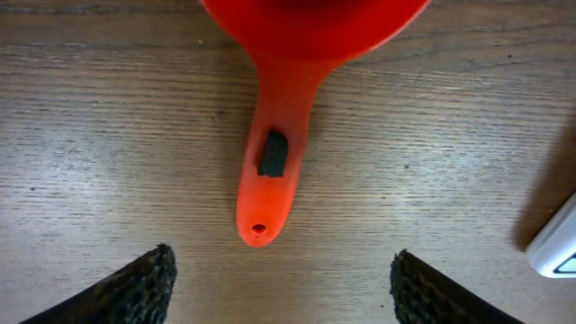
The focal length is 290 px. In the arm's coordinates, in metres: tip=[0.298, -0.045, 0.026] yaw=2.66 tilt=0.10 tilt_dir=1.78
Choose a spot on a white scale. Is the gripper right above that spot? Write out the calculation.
White scale: at (551, 251)
Spot straight below the gripper: (282, 215)
Offset right in the picture ≈ 0.130 m
Offset up in the picture ≈ -0.030 m
Picture right, in the arm's axes = (cos(yaw), sin(yaw)) = (cos(2.66), sin(2.66)) = (-0.886, 0.463)
Picture up, in the arm's axes = (-sin(yaw), cos(yaw)) = (-0.463, -0.886)
Move = offset right * picture right + offset up * picture up = 0.130 * (-0.886, 0.463) + (-0.030) * (-0.463, -0.886) = (-0.101, 0.087) m
Goal = tip + move = (0.298, -0.045) + (-0.101, 0.087) = (0.197, 0.042) m
Length of the move = sqrt((-0.101)^2 + 0.087^2) = 0.133 m
Lined up (within 0.02 m)? 0.133 >= 0.02, so no
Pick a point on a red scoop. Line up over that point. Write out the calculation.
Red scoop: at (301, 36)
Spot straight below the gripper: (282, 215)
Offset right in the picture ≈ 0.004 m
Offset up in the picture ≈ 0.068 m
Picture right, in the arm's axes = (cos(yaw), sin(yaw)) = (cos(2.66), sin(2.66)) = (-0.886, 0.463)
Picture up, in the arm's axes = (-sin(yaw), cos(yaw)) = (-0.463, -0.886)
Move = offset right * picture right + offset up * picture up = 0.004 * (-0.886, 0.463) + 0.068 * (-0.463, -0.886) = (-0.035, -0.058) m
Goal = tip + move = (0.298, -0.045) + (-0.035, -0.058) = (0.263, -0.103) m
Length of the move = sqrt((-0.035)^2 + (-0.058)^2) = 0.068 m
Lined up already (within 0.02 m)? 0.068 >= 0.02, so no
